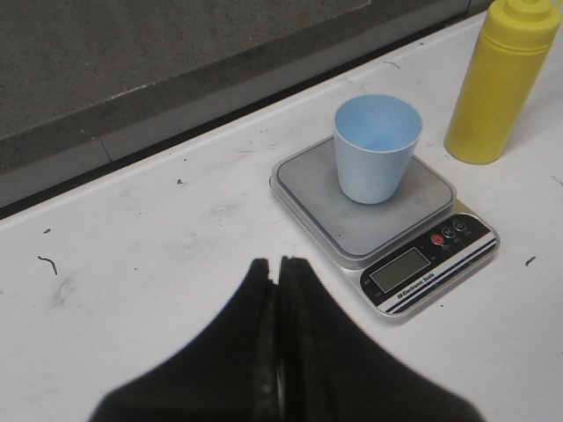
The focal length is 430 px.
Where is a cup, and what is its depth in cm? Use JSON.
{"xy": [378, 127], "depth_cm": 40.6}
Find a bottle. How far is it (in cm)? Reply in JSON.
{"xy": [519, 30], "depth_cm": 37.7}
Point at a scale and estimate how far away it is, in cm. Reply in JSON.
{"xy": [405, 248], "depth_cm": 40.4}
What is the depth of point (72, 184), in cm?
51.2
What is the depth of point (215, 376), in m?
0.063
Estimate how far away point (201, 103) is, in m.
0.531
